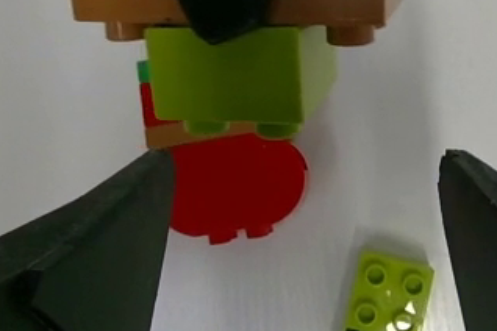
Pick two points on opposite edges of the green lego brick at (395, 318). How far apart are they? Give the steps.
Physical size ≈ 3.0 cm
Edge pixels: (349, 307), (422, 325)
Apparent size = √((422 − 349)² + (325 − 307)²) = 75 px
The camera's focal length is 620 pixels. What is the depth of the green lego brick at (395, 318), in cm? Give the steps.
Depth = focal length × physical size / apparent size = 620 × 3.0 / 75 = 24.8 cm
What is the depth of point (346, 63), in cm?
28.8
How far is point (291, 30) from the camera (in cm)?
11.3
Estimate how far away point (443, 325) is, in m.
0.268
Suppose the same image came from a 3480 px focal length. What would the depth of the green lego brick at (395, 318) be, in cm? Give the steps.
Depth = focal length × physical size / apparent size = 3480 × 3.0 / 75 = 139.2 cm
